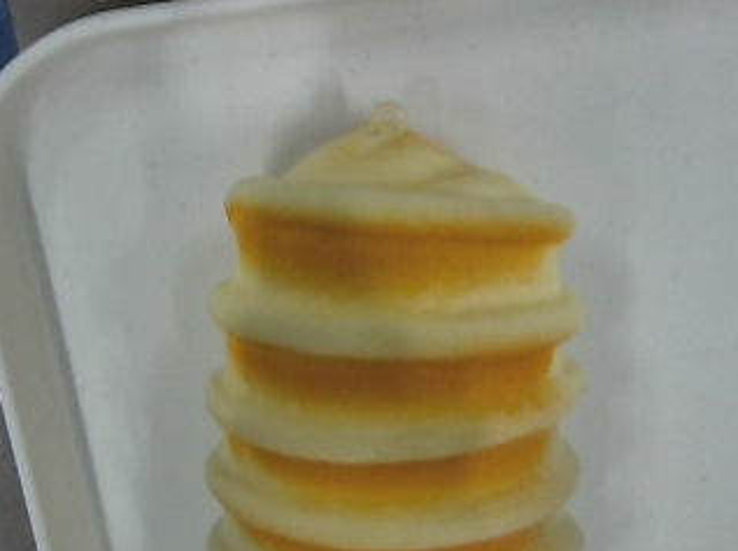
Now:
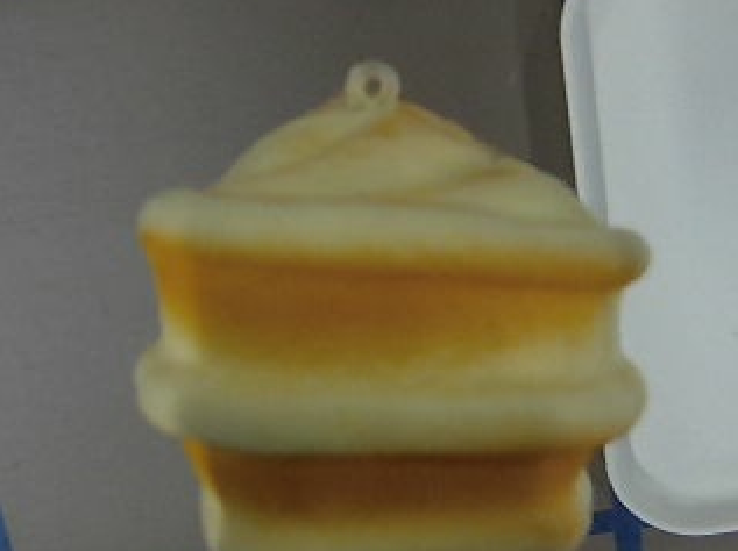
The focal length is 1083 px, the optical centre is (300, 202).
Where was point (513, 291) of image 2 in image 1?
moved
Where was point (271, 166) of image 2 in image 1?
moved
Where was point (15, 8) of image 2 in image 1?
out of view
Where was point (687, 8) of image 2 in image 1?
[201, 169]
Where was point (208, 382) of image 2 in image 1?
moved
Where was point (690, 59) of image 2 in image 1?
[215, 253]
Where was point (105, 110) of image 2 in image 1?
out of view
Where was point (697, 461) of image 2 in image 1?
out of view
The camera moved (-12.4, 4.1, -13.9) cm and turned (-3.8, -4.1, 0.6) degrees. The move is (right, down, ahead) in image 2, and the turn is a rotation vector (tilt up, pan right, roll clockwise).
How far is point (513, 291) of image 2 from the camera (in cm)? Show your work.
Match in image 1: it moved, so can't triangulate
Estimated depth ~ 11.1 cm
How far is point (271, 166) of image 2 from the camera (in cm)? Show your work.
Match in image 1: it moved, so can't triangulate
Estimated depth ~ 12.0 cm
